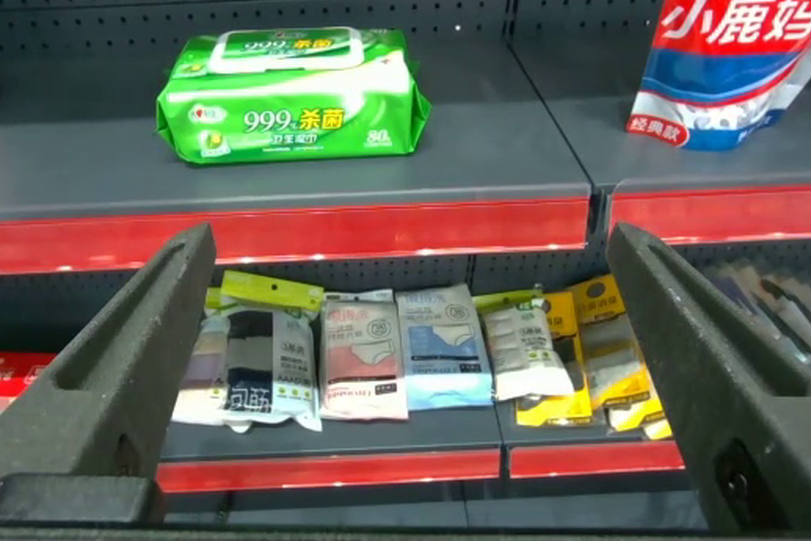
(1) What width must the gripper clear to close on the green wipes? Give it in cm. Reply in plain English.
Solution: 11.0 cm or so.
(2) Figure out the length of the green wipes. Give it in cm. Reply in plain English.
Solution: Somewhere around 18.9 cm.
(3) How far does the camera sit from the green wipes? Give it in cm. Reply in plain English.
Solution: Depth: 37.6 cm.
